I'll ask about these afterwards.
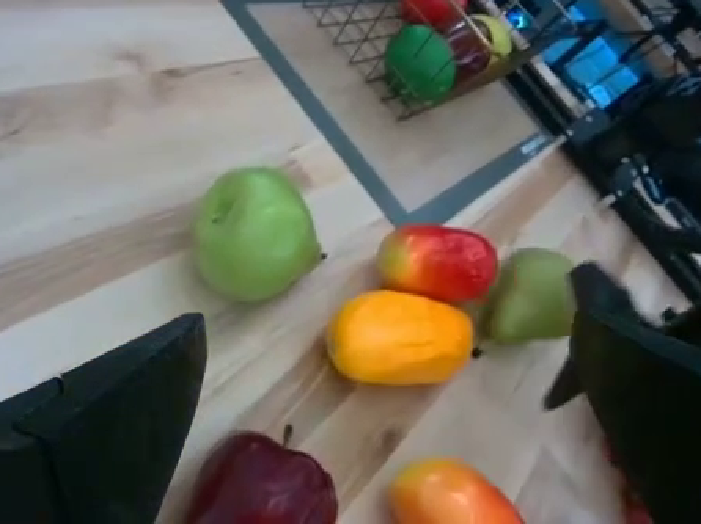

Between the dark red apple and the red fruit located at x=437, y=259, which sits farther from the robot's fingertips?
the red fruit
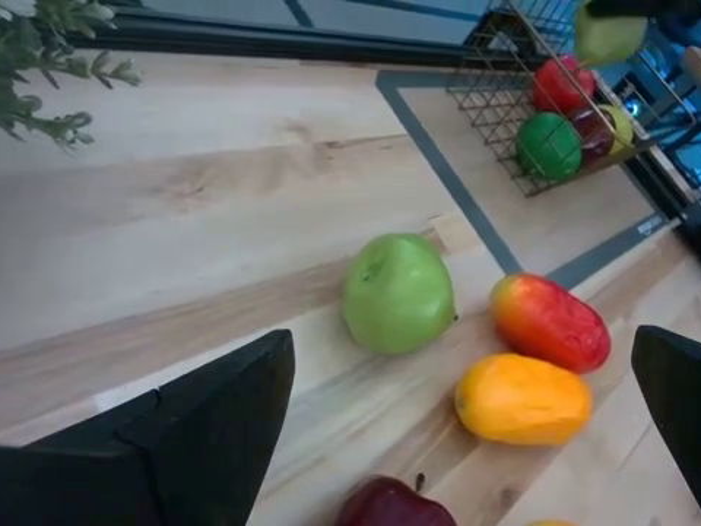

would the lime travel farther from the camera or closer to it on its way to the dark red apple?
closer
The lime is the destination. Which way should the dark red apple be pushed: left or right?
right
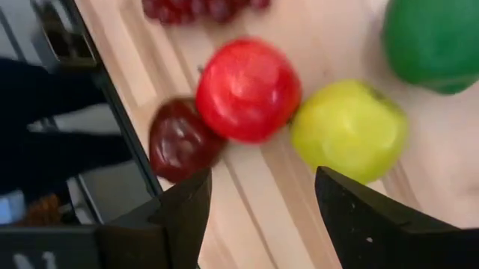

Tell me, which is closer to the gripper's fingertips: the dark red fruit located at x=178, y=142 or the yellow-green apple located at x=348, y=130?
the yellow-green apple
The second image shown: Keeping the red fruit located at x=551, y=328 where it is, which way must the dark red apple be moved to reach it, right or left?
right
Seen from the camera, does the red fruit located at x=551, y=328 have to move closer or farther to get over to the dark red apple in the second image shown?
closer
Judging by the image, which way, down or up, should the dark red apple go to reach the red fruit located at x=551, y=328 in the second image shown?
up
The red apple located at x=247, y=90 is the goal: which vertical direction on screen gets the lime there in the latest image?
down
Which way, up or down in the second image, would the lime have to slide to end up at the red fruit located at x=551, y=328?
down
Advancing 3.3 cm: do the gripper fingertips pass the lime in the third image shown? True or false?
false
